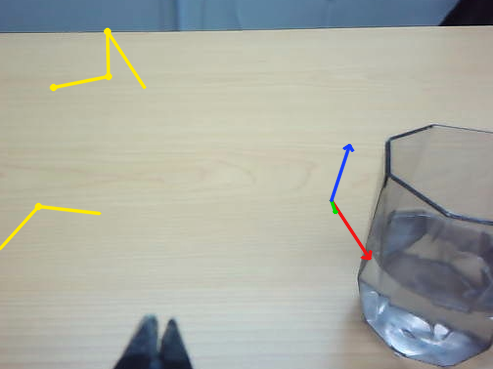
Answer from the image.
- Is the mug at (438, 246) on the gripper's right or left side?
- Right.
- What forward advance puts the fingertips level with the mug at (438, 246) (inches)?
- 3.2 in.
